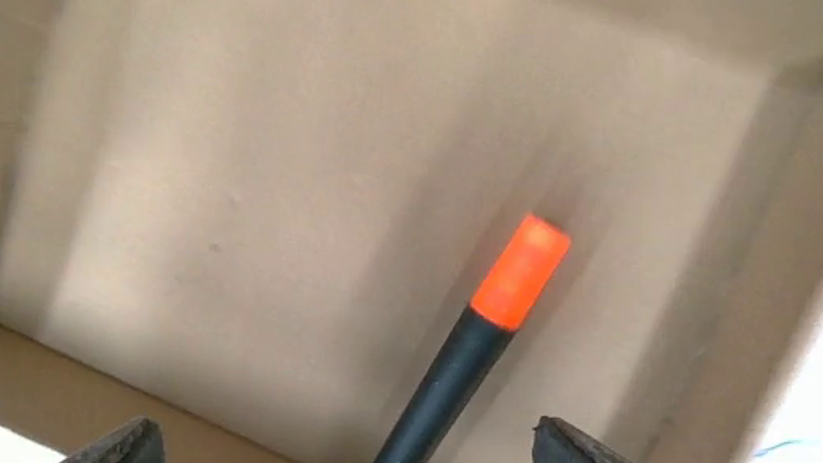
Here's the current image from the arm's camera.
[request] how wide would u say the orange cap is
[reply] 1.6 centimeters
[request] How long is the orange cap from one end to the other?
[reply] 3.5 centimeters
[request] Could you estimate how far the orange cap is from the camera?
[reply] 21.2 centimeters
